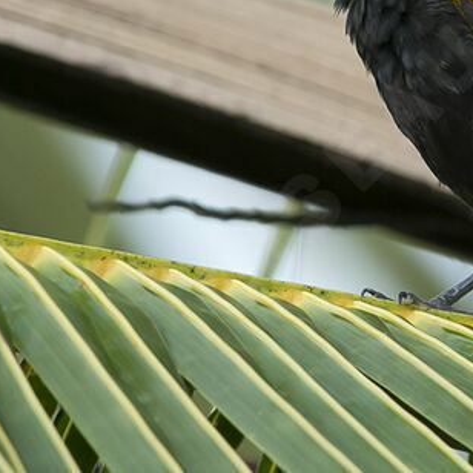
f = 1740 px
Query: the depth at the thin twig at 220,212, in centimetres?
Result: 41.9 centimetres
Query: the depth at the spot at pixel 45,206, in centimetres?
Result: 58.0 centimetres
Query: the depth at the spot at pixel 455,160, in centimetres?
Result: 44.2 centimetres
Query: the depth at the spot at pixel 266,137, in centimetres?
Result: 40.0 centimetres
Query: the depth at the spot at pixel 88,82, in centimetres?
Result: 40.0 centimetres
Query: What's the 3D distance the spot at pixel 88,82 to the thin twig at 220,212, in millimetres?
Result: 46 millimetres
